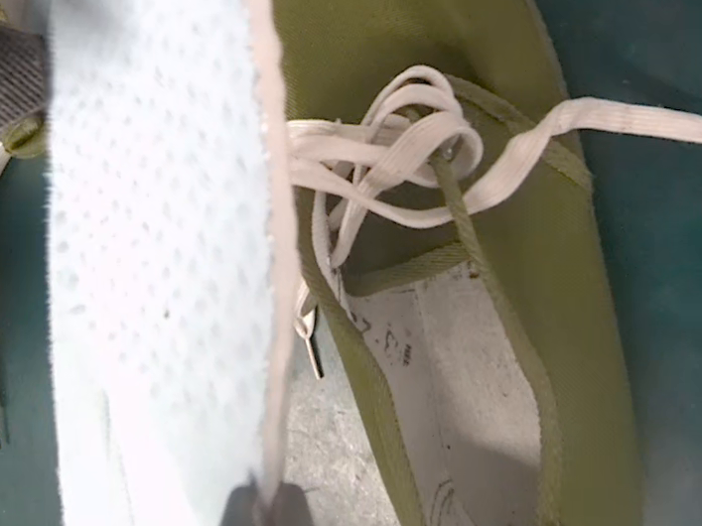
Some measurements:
[request] Point column 556, row 523 is less than 6 inches from camera, true? Write 1 for yes and 0 for no.
[reply] 0
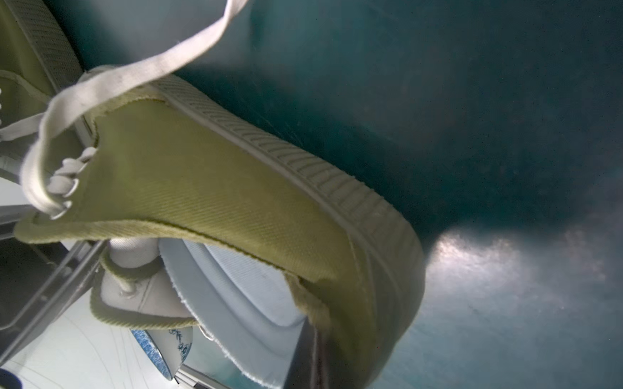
[request] Point column 96, row 261 is less than 10 inches from camera, true? Write 1 for yes and 0 for no.
[reply] 1
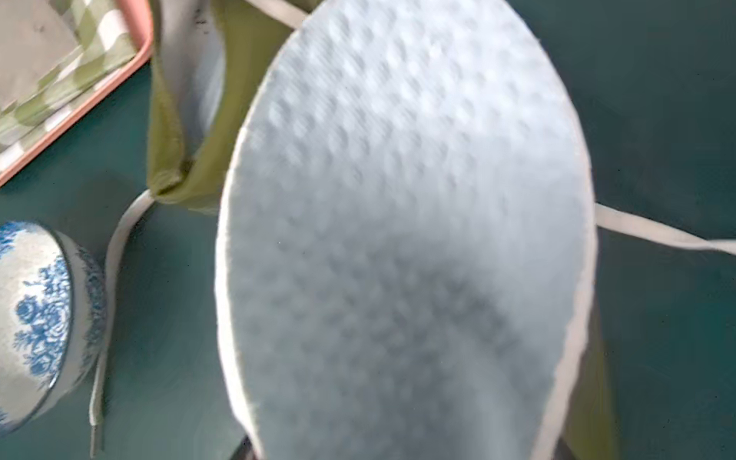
[request] Point column 202, row 111 is less than 5 inches from camera, true? Write 1 for yes and 0 for no.
[reply] 0
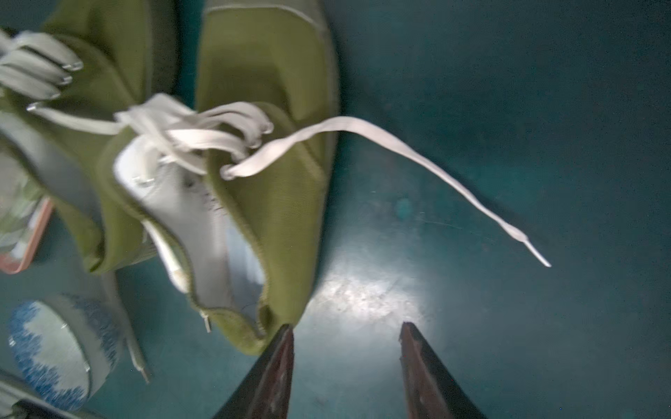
[request] Point column 329, row 197 is less than 20 inches from camera, true? Write 1 for yes and 0 for no.
[reply] 1
